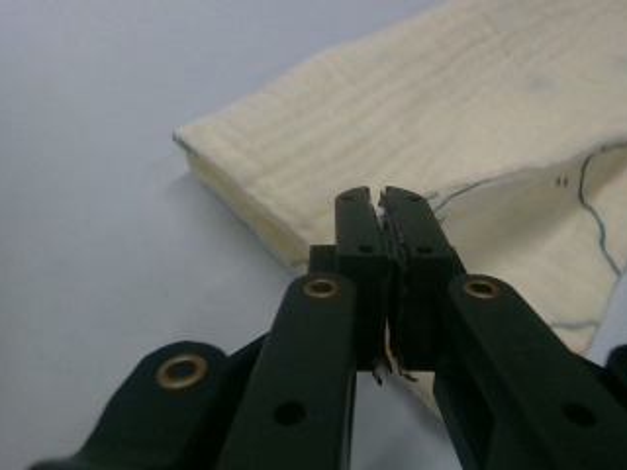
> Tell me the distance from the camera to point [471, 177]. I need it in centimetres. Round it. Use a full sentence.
The distance from the camera to point [471, 177] comes out to 16 centimetres.
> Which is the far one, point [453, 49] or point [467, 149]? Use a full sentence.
Between point [453, 49] and point [467, 149], the object deeper in the scene is point [453, 49].
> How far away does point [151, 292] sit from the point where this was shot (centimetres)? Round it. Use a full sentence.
In camera coordinates, point [151, 292] has a depth of 15 centimetres.
